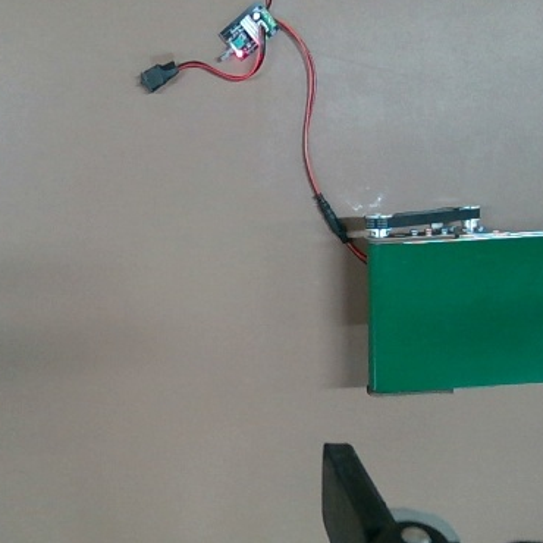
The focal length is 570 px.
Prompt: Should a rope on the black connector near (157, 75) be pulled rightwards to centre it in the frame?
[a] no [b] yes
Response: [b]

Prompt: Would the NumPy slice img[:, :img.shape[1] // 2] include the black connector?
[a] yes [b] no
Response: [a]

